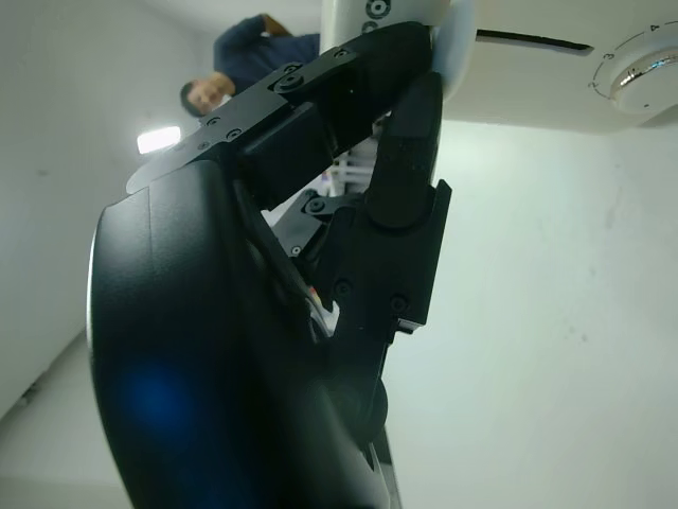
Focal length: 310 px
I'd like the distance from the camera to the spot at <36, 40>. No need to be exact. 244 centimetres
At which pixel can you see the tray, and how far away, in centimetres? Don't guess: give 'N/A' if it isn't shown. N/A
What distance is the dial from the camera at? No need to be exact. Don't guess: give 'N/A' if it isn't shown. 11 centimetres
